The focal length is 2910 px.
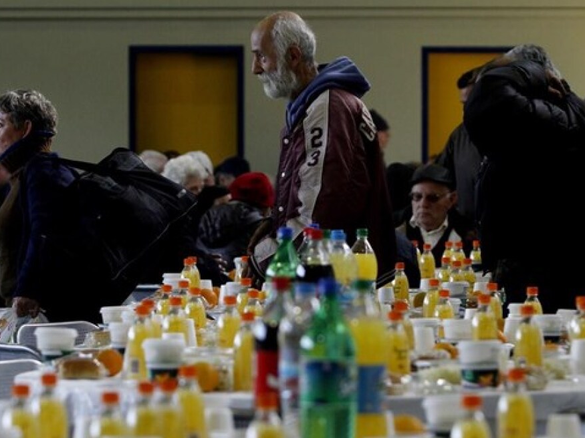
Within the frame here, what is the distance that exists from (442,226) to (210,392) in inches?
425

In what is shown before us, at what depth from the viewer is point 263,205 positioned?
70.8 feet

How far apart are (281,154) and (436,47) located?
1665 cm

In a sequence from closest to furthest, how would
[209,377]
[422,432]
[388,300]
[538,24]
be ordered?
[422,432] < [209,377] < [388,300] < [538,24]

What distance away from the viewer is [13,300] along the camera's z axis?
46.8 feet

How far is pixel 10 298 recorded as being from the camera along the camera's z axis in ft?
48.4

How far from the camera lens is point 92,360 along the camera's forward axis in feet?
31.9

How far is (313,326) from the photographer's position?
24.2 ft

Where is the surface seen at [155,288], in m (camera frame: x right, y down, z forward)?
(-0.87, 0.44, 18.42)

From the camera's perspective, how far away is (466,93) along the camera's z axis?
784 inches

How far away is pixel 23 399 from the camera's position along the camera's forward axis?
24.5 ft

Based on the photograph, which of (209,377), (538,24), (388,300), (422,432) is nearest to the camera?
(422,432)

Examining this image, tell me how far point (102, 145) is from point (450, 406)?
2329cm

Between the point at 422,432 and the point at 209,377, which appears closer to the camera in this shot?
the point at 422,432

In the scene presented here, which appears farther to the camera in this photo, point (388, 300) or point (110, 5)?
point (110, 5)

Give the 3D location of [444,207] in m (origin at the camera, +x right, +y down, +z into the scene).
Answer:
(1.03, -0.07, 19.62)

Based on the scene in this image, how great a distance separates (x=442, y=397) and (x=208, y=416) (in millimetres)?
665

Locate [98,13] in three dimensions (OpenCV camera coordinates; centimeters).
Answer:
(-203, -216, 3040)

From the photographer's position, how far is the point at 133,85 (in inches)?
1220

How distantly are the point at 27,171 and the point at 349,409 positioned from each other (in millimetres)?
7368

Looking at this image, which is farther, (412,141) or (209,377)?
(412,141)

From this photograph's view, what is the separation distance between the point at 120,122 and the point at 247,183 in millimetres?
9475

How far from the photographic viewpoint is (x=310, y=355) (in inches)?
287
